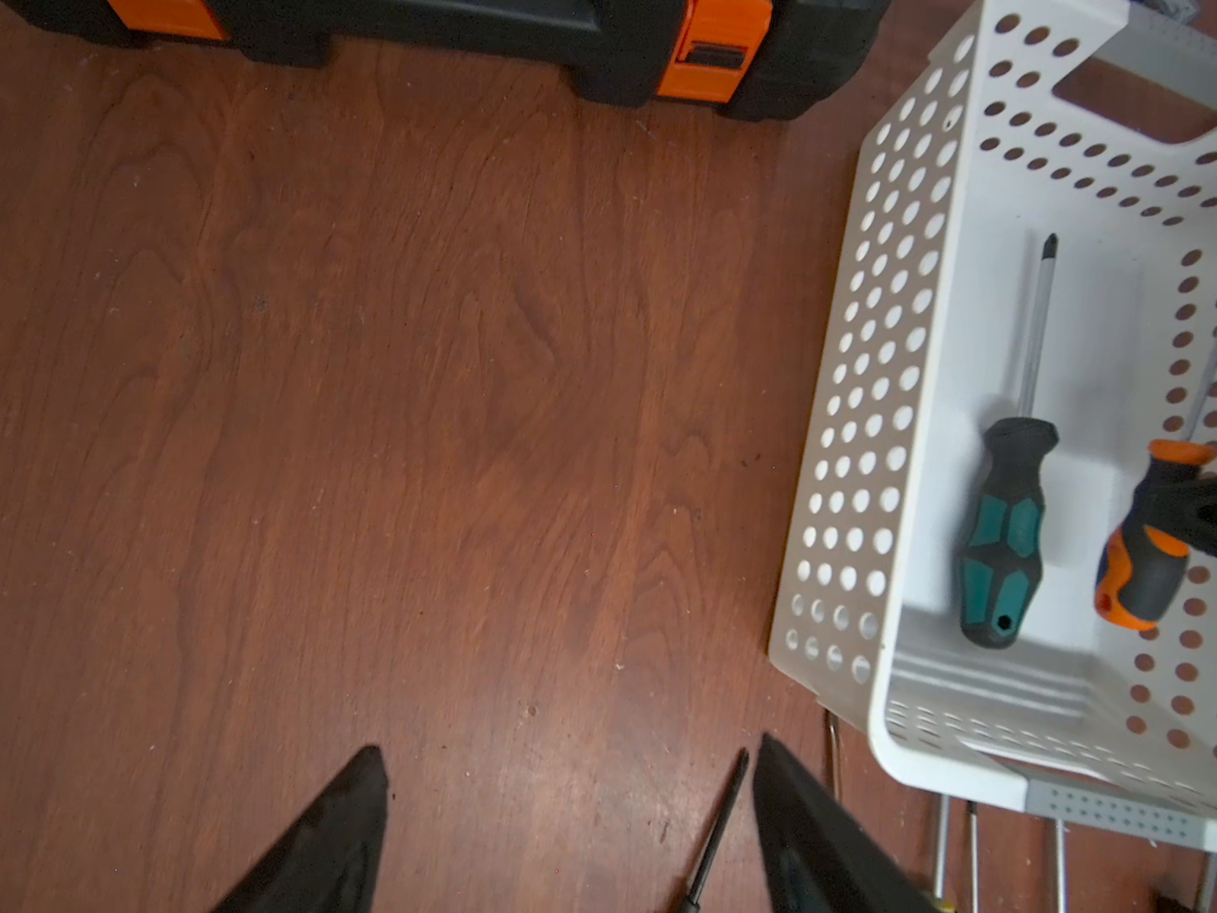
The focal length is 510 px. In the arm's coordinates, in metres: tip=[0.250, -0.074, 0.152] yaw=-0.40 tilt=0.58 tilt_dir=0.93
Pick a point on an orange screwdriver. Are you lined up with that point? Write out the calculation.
Orange screwdriver: pixel (1145, 559)
Where the gripper would land: (520, 620)
Offset right in the picture ≈ 0.274 m
Offset up in the picture ≈ 0.027 m
Picture right, in the arm's axes = (cos(yaw), sin(yaw)) = (cos(-0.40), sin(-0.40)) = (0.921, -0.389)
Picture up, in the arm's axes = (-sin(yaw), cos(yaw)) = (0.389, 0.921)
Move = offset right × picture right + offset up × picture up = 0.274 × (0.921, -0.389) + 0.027 × (0.389, 0.921) = (0.263, -0.082) m
Target = tip + move = (0.250, -0.074) + (0.263, -0.082) = (0.513, -0.156) m
Distance to move = √(0.263² + (-0.082)²) = 0.275 m
Lined up (within 0.02 m)? 0.275 ≥ 0.02, so no
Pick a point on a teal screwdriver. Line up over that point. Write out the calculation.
Teal screwdriver: pixel (999, 556)
Where the gripper would land: (520, 620)
Offset right in the picture ≈ 0.231 m
Offset up in the picture ≈ 0.027 m
Picture right, in the arm's axes = (cos(yaw), sin(yaw)) = (cos(-0.40), sin(-0.40)) = (0.921, -0.389)
Picture up, in the arm's axes = (-sin(yaw), cos(yaw)) = (0.389, 0.921)
Move = offset right × picture right + offset up × picture up = 0.231 × (0.921, -0.389) + 0.027 × (0.389, 0.921) = (0.223, -0.065) m
Target = tip + move = (0.250, -0.074) + (0.223, -0.065) = (0.473, -0.139) m
Distance to move = √(0.223² + (-0.065)²) = 0.232 m
Lined up already (within 0.02 m)? 0.232 ≥ 0.02, so no
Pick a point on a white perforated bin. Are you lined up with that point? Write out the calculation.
White perforated bin: pixel (1176, 714)
Where the gripper would land: (520, 620)
Offset right in the picture ≈ 0.313 m
Offset up in the picture ≈ -0.044 m
Picture right, in the arm's axes = (cos(yaw), sin(yaw)) = (cos(-0.40), sin(-0.40)) = (0.921, -0.389)
Picture up, in the arm's axes = (-sin(yaw), cos(yaw)) = (0.389, 0.921)
Move = offset right × picture right + offset up × picture up = 0.313 × (0.921, -0.389) + (-0.044) × (0.389, 0.921) = (0.271, -0.162) m
Target = tip + move = (0.250, -0.074) + (0.271, -0.162) = (0.521, -0.236) m
Distance to move = √(0.271² + (-0.162)²) = 0.316 m
Lined up (within 0.02 m)? 0.316 ≥ 0.02, so no
